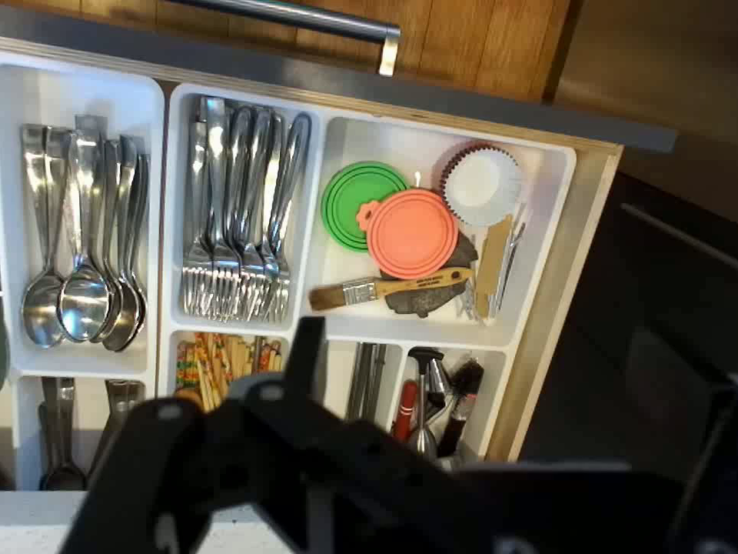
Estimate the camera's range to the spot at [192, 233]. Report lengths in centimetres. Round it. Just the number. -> 52
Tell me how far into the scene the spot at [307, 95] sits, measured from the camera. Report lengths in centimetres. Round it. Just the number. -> 43
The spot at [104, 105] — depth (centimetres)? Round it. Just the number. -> 47
